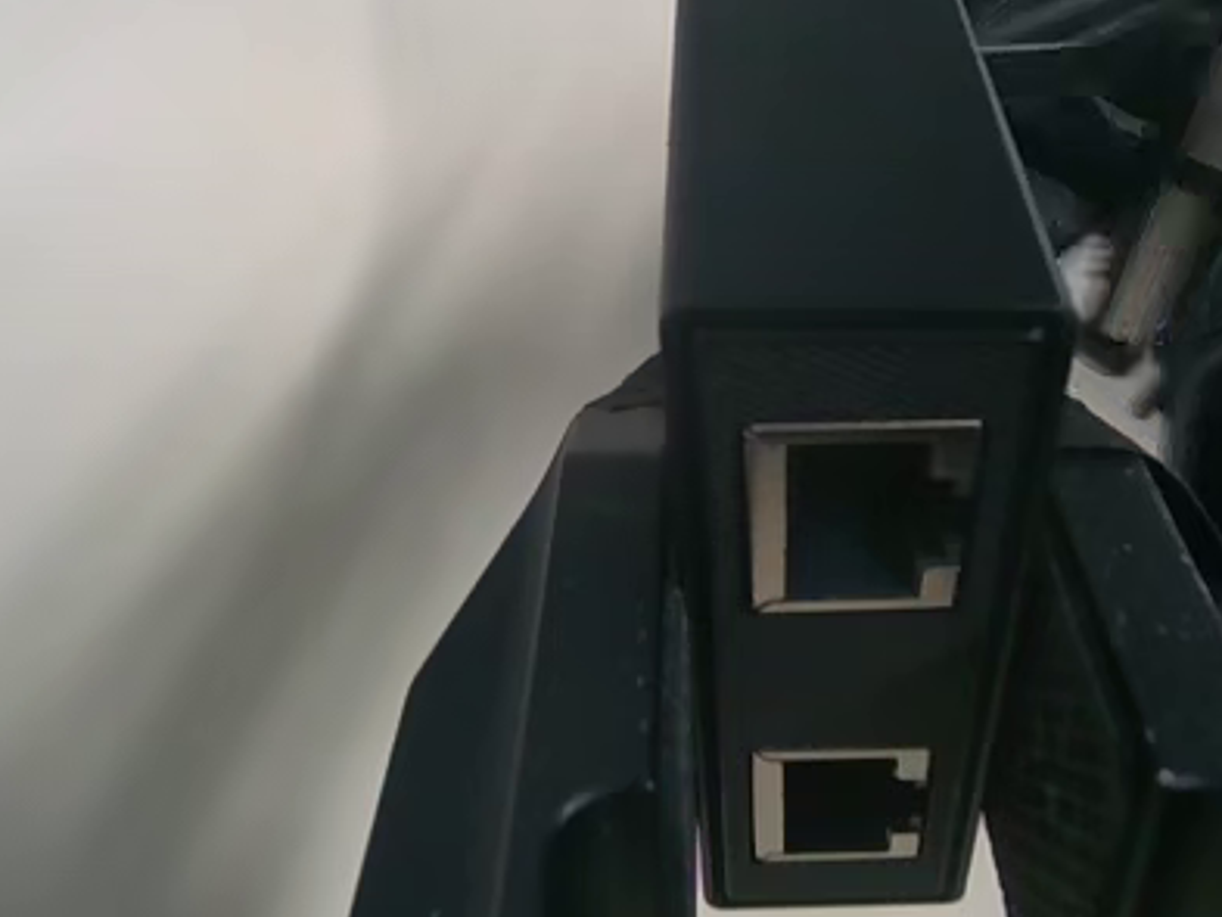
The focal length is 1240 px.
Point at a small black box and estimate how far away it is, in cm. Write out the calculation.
Position in the image: (869, 327)
Edge pixels: (670, 414), (1055, 414)
Size in the image = 1055 − 670 = 385 px
True size ≈ 2.1 cm
Depth = focal length × true size ÷ size in the image = 1240 × 2.1 ÷ 385 = 6.8 cm
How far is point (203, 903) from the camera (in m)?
0.155
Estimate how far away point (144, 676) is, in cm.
17.0
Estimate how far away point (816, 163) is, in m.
0.074
